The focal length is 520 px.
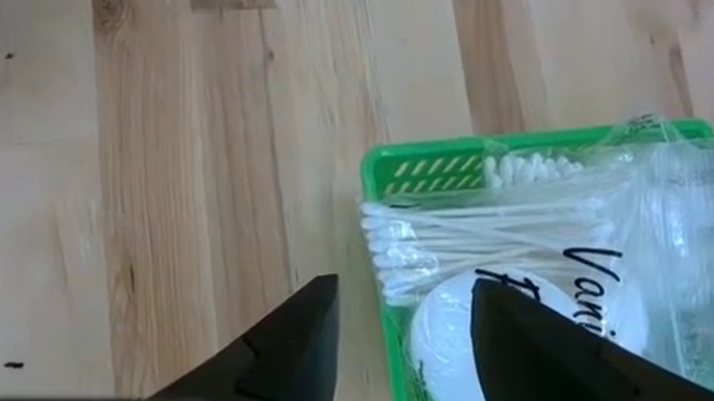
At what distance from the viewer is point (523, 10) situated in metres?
0.277

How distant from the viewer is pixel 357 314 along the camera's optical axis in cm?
23.6

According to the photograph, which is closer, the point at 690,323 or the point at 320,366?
the point at 320,366

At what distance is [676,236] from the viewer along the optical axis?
0.570 ft

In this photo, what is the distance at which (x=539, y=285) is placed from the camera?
158 mm

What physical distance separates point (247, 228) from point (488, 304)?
15.9 cm

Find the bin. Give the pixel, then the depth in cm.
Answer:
(444,169), 19.8 cm

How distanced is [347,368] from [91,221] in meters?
0.129

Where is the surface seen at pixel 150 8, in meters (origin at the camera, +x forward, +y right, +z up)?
(0.242, -0.097, 0.090)

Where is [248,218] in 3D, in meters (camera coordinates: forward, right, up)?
(0.235, -0.049, -0.008)

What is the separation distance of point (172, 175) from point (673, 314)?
0.670 ft

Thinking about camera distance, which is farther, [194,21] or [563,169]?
[194,21]

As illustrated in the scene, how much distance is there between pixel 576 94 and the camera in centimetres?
27.5

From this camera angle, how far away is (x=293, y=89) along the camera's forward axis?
0.248 meters

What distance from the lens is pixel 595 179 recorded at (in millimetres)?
177

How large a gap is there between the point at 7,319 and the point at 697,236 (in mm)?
266

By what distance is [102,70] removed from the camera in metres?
0.234

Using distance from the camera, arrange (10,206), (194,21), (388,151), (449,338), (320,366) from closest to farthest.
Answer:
(320,366), (449,338), (388,151), (10,206), (194,21)
